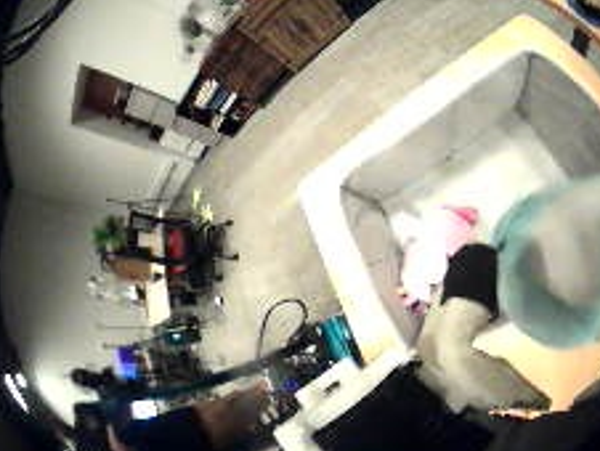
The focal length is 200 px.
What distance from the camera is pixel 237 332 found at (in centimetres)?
198.5

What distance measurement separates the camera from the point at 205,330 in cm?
248.3

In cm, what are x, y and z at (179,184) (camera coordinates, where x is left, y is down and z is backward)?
(224.4, -66.8, -337.0)

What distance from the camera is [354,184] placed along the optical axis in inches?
10.92

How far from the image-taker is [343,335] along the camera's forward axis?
497mm

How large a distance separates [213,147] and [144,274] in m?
2.053

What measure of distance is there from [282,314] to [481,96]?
5.600ft

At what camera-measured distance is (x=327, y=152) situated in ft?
4.493

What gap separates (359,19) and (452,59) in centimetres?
111.1

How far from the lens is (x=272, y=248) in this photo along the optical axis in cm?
170.8

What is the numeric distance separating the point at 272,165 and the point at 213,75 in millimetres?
1118

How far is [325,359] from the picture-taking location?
1.714ft

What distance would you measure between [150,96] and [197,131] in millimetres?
777

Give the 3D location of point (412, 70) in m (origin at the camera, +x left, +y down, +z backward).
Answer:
(-0.725, -0.970, -0.913)

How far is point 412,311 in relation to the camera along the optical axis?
243mm

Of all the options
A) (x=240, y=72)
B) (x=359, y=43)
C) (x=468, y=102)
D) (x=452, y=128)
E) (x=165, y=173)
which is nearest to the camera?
(x=468, y=102)

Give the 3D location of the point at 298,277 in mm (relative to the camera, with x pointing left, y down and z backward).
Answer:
(12, 383, -1491)

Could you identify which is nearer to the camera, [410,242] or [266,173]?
[410,242]

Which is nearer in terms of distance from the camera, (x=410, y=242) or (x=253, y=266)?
(x=410, y=242)

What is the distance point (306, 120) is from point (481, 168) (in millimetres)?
1551

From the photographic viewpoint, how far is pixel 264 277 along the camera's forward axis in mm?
1751

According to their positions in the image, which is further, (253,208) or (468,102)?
(253,208)

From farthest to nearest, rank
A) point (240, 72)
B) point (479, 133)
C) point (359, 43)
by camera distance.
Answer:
point (240, 72) > point (359, 43) > point (479, 133)
